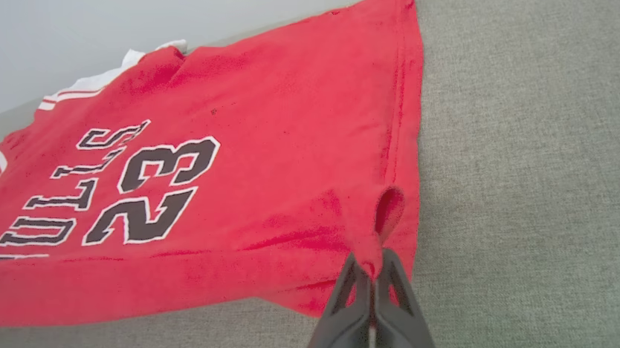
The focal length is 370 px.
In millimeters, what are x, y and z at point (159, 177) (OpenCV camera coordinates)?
(-103, 3, 273)

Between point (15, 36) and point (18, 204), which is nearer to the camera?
point (18, 204)

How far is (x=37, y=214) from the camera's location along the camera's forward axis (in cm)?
30.5

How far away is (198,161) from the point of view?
0.27 meters

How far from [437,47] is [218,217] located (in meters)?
0.19

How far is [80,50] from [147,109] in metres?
0.42

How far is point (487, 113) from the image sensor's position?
0.22 m

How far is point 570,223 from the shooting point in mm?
161

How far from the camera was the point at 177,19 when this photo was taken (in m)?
0.59

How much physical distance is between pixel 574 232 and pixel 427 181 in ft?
0.26

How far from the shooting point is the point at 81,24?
621 mm

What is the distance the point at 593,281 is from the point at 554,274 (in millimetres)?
17

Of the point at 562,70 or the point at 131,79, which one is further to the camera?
the point at 131,79

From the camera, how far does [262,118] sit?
0.27 m

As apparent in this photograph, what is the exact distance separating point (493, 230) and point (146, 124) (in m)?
0.28

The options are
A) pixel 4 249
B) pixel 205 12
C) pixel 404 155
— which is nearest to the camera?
pixel 404 155

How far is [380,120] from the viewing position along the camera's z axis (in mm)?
222

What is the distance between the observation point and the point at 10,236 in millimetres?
299

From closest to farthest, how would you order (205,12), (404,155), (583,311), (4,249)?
(583,311), (404,155), (4,249), (205,12)

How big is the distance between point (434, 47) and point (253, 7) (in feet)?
1.22

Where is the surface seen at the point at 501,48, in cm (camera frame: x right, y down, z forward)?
(13.3, -8.8, 24.2)

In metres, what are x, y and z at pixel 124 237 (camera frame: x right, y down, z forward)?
(-0.115, 0.040, 0.247)
